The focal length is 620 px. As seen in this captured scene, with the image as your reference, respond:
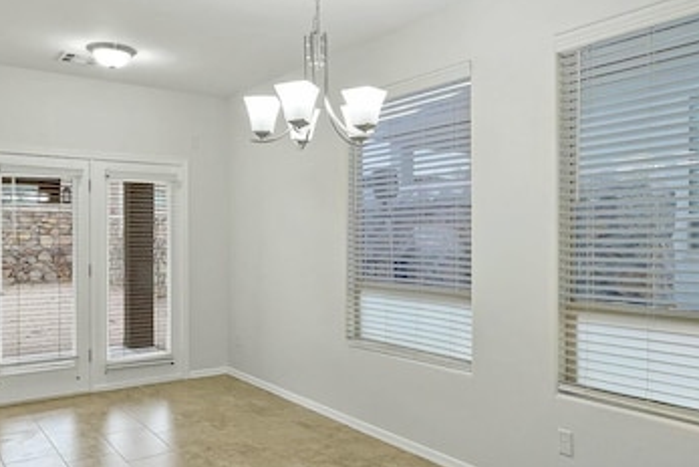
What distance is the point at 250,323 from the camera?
5.98 metres

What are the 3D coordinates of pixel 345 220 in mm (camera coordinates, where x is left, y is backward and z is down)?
(30, -4710, -101)

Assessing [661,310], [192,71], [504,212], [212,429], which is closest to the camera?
[661,310]

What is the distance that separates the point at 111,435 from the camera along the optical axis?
14.4ft

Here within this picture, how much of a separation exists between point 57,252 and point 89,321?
26.4 inches

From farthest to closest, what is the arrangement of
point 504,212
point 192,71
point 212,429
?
point 192,71
point 212,429
point 504,212

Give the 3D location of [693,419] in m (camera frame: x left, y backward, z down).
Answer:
(-1.46, -2.65, 0.79)

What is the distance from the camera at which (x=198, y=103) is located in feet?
20.3

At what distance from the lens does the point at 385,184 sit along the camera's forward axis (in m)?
4.38

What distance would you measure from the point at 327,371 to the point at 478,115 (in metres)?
2.37

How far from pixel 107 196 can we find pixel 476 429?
3.89m

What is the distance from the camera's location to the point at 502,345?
3.46 m

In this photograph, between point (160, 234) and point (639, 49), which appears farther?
point (160, 234)

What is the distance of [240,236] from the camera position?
242 inches

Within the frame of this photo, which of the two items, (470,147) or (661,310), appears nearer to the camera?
(661,310)

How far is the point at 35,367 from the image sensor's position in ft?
17.5

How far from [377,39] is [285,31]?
0.65 metres

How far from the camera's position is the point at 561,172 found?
317 cm

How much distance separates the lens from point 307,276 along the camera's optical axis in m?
5.15

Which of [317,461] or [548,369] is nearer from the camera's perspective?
[548,369]

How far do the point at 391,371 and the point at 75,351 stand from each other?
2987 mm

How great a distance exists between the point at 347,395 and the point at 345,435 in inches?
13.4

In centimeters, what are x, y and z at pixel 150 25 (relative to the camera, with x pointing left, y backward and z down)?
(135, -418, -141)
